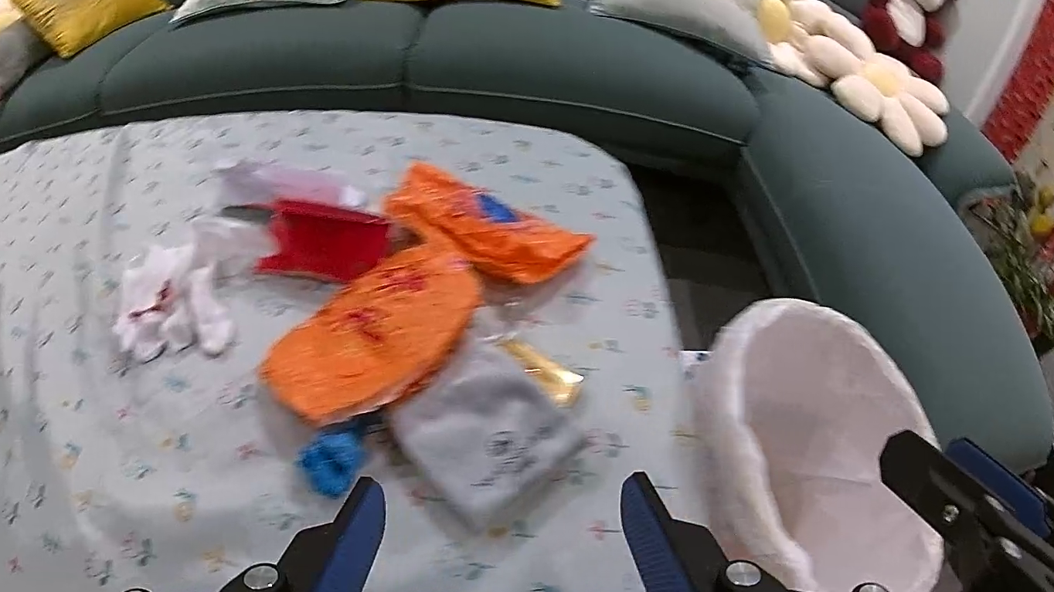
Input: For my depth test, please say which of the red packet at (321,246) and the bin at (808,443) is the farther object.
Output: It would be the bin.
Input: Give me the width of the grey pouch at (491,443), please. Roughly is fine.
Output: 8 cm wide.
Input: What's the camera depth reading for the grey pouch at (491,443)? Roughly is fine.
Output: 24 cm.
Input: what is distance of the blue crumpled scrap at (329,462) to the camera
Roughly is fine.
Output: 22 cm.
Input: Camera-to-gold packet at (549,370) range? Roughly is fine.
Output: 27 cm, roughly.
